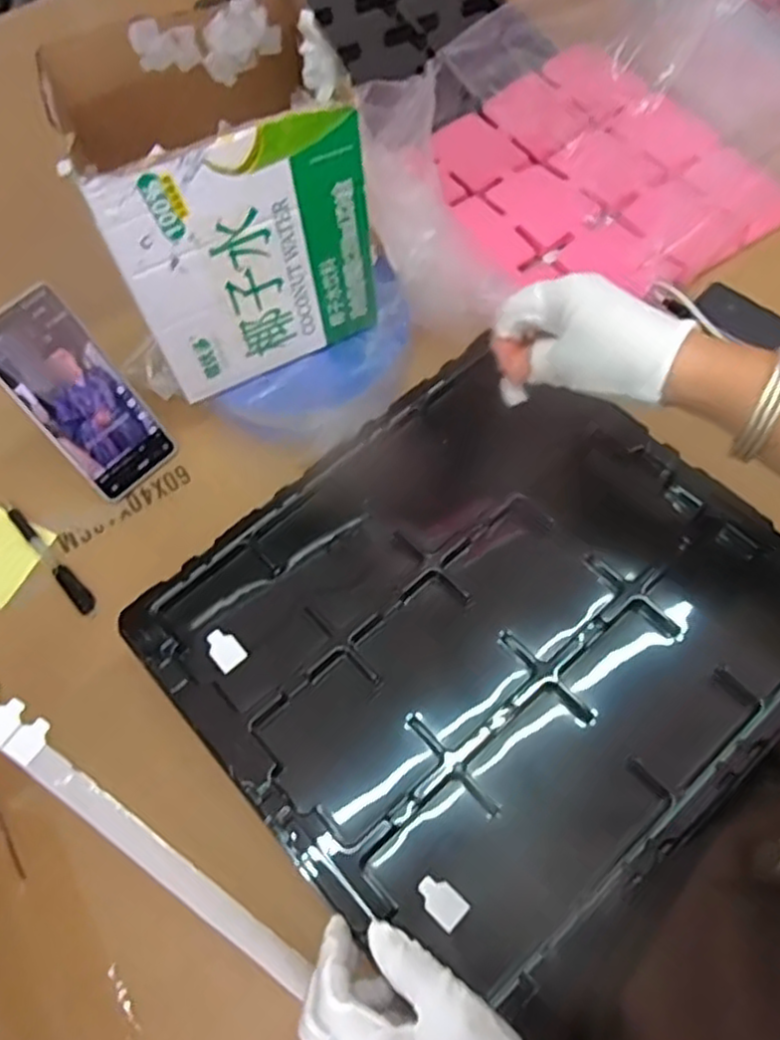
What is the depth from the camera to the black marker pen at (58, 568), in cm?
58.5
